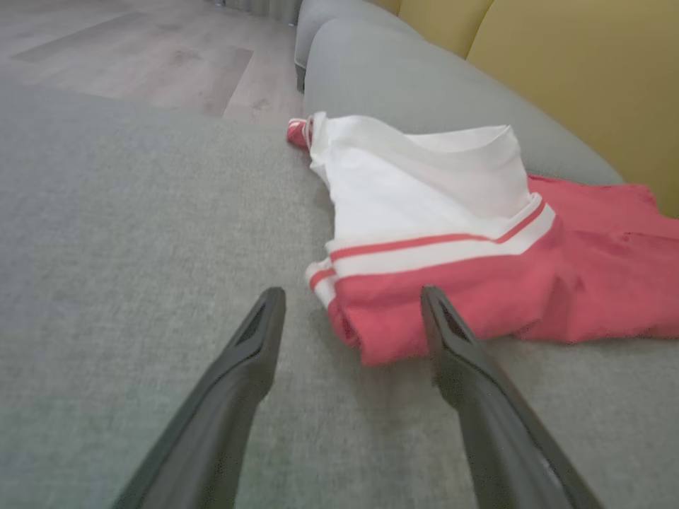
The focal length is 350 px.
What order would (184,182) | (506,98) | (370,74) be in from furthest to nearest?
1. (506,98)
2. (370,74)
3. (184,182)

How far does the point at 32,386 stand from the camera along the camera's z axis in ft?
0.30

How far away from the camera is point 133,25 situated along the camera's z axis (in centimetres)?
176.9

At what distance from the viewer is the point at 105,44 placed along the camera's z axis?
4.722 ft

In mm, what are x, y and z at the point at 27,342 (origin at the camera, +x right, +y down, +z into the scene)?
(-91, 26, 99)

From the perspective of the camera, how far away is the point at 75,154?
0.593 ft

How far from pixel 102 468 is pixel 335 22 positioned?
1389 millimetres

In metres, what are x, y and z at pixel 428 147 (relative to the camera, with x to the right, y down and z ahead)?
(0.048, -0.058, 0.186)

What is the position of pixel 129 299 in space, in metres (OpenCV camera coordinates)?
(-0.071, 0.015, 0.118)

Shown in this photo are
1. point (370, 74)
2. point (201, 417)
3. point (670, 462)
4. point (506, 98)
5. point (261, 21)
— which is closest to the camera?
point (201, 417)

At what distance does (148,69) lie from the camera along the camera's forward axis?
4.420ft

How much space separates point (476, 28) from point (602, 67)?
75.7cm

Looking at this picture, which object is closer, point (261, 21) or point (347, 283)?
point (347, 283)

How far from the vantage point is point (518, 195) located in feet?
0.61

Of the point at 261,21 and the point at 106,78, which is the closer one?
the point at 106,78

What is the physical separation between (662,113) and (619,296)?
692mm

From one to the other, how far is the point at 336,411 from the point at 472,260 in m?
0.08

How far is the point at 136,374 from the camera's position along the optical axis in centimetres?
9.9

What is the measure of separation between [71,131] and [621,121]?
0.90 metres

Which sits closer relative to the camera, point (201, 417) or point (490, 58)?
point (201, 417)

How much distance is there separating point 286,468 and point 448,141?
0.562 feet

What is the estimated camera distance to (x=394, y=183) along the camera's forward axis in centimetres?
16.9

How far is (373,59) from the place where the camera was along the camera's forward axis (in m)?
0.72
